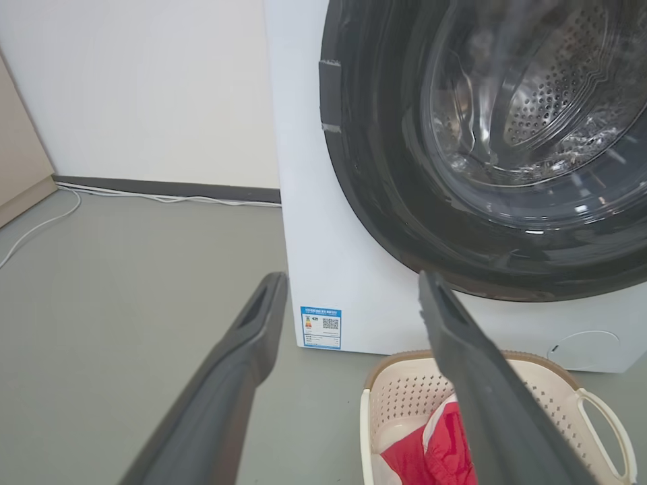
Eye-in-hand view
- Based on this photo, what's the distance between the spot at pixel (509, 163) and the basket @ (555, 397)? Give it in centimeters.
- approx. 33.9 cm
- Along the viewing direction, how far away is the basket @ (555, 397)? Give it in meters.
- approx. 0.437 m
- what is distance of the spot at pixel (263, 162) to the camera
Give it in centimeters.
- approx. 100.7 cm
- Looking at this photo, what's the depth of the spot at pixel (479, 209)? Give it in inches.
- approx. 15.3 in
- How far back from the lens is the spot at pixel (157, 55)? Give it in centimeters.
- approx. 85.7 cm
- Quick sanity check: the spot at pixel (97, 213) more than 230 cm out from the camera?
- no
